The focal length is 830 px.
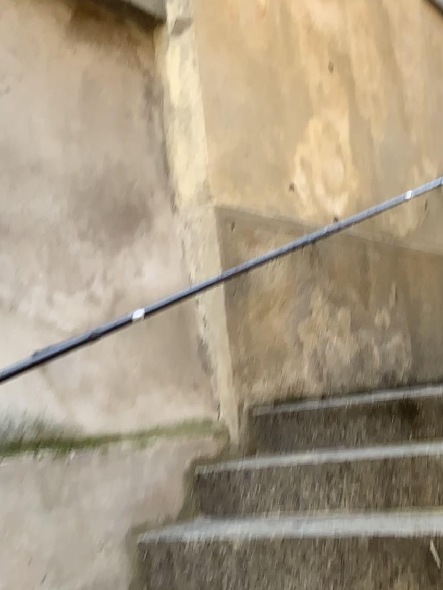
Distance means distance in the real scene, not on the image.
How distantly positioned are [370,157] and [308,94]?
641mm

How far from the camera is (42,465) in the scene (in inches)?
86.6

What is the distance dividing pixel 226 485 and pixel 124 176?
1.11 meters

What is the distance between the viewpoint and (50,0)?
2.82 m

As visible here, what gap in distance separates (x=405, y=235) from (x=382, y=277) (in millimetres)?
461

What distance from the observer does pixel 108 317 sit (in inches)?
102

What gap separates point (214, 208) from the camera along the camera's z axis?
304 cm

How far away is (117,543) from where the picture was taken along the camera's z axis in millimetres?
2315

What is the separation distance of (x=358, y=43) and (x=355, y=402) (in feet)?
7.80

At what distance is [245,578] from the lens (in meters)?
2.15

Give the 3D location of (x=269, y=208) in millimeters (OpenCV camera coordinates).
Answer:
(190, -345, 3317)

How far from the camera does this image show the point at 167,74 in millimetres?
3117

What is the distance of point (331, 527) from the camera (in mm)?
2060

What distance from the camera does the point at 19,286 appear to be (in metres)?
2.38

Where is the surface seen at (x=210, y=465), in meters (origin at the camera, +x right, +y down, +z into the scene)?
(-0.03, 0.54, 2.62)

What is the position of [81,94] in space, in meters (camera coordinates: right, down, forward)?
(-0.47, -0.67, 2.85)

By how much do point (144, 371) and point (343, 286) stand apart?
1295 millimetres
